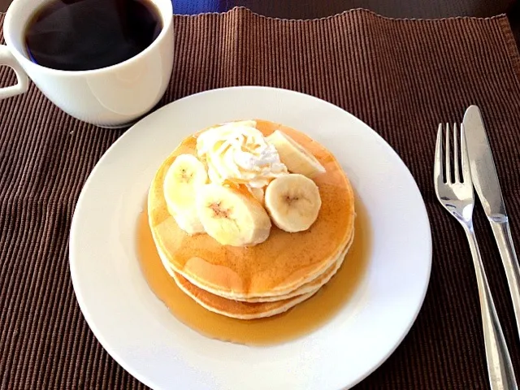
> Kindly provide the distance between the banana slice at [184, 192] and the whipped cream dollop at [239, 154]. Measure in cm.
4.2 centimetres
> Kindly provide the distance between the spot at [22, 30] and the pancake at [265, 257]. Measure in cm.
21.8 centimetres
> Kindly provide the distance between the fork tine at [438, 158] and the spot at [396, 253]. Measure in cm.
9.7 centimetres
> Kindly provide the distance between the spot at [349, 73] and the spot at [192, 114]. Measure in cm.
13.6 centimetres
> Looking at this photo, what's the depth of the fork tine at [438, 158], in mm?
508 millimetres
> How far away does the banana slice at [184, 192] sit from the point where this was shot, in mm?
446 millimetres
